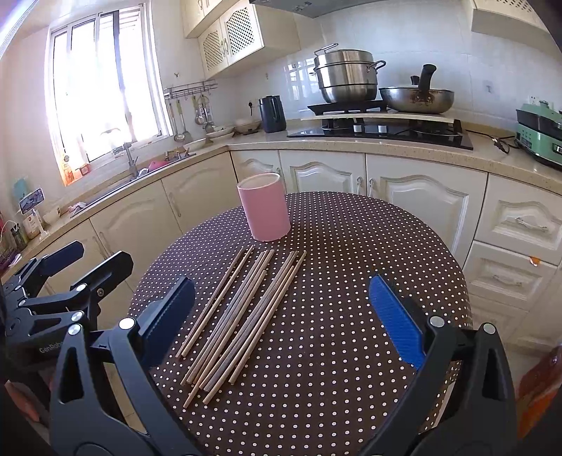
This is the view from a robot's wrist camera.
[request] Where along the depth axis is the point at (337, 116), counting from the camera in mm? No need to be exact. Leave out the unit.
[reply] 782
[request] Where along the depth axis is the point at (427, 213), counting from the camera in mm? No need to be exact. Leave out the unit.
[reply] 576
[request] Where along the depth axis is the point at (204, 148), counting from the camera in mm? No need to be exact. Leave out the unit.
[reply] 1303
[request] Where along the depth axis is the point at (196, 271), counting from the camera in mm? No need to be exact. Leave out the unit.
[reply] 366
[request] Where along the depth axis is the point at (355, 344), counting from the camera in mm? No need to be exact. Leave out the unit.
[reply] 199
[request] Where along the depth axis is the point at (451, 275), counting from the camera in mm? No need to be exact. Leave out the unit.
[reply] 235
